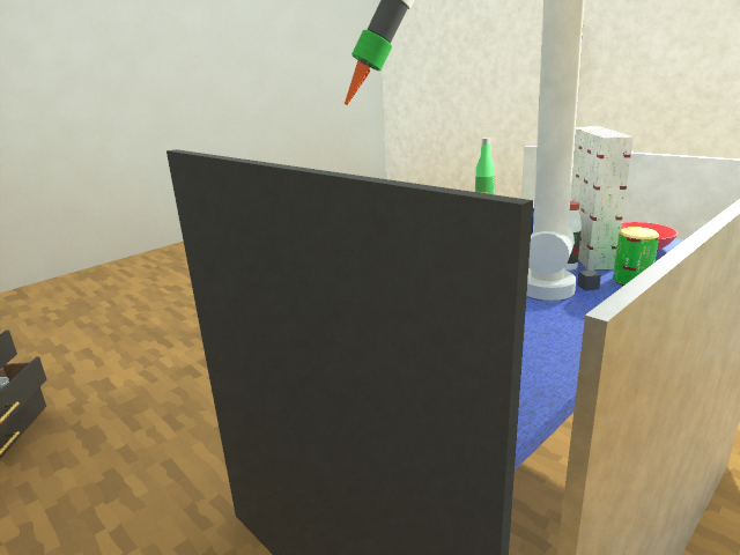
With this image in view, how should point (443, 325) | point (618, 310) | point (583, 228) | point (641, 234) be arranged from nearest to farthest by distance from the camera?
1. point (618, 310)
2. point (443, 325)
3. point (641, 234)
4. point (583, 228)

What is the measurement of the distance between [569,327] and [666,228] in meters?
0.574

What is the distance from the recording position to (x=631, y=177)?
1.671m

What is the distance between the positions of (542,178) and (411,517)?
24.94 inches

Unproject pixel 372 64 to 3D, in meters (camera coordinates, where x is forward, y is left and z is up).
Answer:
(1.063, -0.006, 0.441)

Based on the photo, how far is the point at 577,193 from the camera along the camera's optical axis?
1.227m

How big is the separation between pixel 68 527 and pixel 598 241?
1.486m

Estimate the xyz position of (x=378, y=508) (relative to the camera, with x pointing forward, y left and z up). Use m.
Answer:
(0.815, -0.014, -0.366)

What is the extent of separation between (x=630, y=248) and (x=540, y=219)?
0.682 feet

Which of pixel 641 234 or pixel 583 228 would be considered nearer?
pixel 641 234

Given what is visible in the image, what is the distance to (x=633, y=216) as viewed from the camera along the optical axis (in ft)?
5.591

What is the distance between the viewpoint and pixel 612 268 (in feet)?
3.793

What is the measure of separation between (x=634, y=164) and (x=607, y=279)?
739 mm

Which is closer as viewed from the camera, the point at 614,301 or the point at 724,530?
the point at 614,301

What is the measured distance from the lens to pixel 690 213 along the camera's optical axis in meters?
1.579

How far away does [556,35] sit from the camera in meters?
0.869

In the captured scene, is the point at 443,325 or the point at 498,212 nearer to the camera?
the point at 498,212

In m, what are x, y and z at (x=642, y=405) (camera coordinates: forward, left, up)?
(0.603, -0.319, -0.150)

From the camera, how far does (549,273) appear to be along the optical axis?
1.003 m

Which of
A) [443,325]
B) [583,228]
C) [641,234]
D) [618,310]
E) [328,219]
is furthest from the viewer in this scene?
[583,228]

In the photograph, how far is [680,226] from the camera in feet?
5.283

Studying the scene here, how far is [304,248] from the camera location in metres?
0.752

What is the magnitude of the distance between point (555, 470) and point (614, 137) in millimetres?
908
